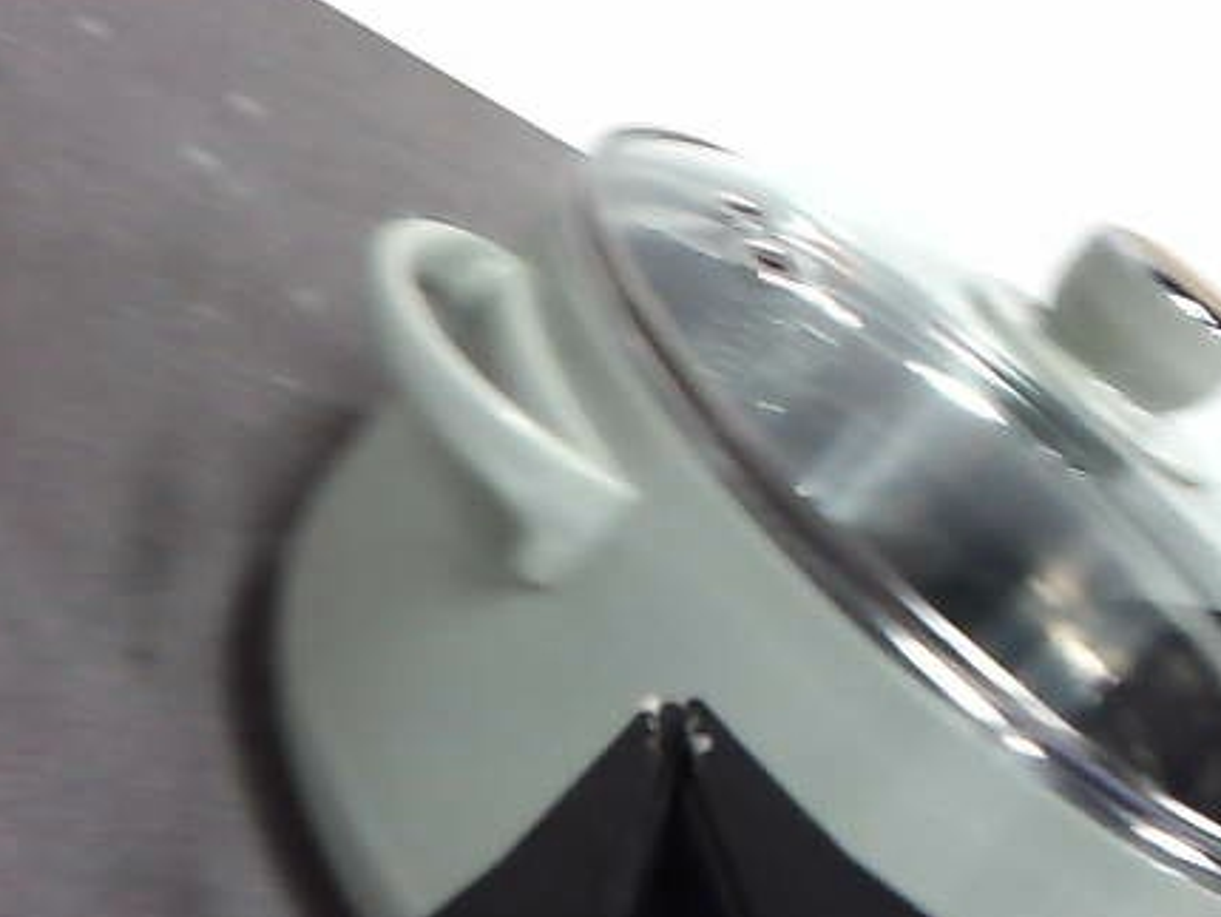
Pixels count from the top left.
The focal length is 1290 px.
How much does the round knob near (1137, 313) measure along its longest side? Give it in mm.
40 mm
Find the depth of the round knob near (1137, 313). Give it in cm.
26.4 cm
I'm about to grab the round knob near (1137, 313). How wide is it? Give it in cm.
2.8 cm
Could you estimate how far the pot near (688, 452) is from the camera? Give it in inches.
8.0 in
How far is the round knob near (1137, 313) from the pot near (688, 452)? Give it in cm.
11.4 cm
